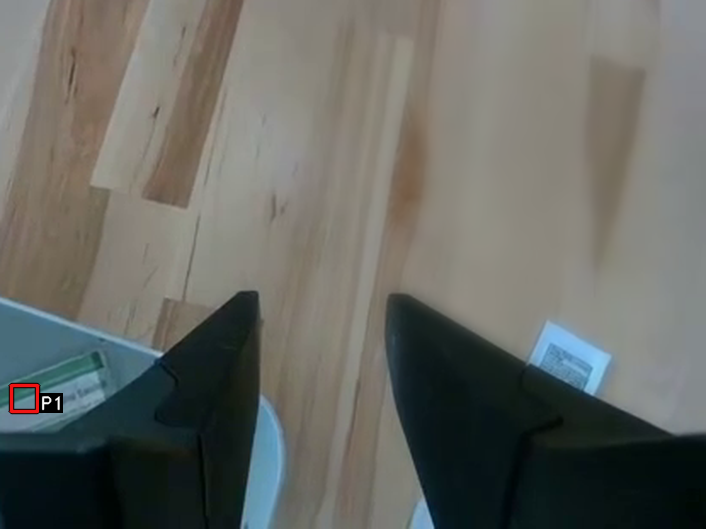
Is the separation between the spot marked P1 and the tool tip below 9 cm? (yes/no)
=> no
